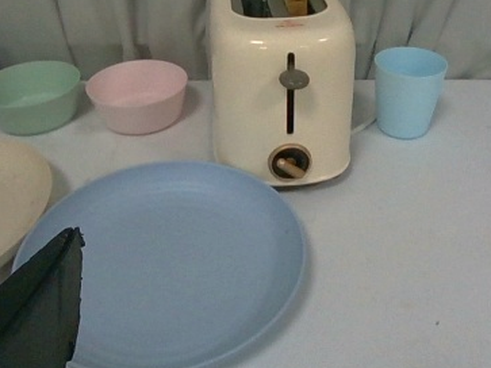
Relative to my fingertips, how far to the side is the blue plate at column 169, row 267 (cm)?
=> 6.3 to the left
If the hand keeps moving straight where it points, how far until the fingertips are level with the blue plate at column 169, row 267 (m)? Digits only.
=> 0.235
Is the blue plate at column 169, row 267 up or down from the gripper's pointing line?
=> down
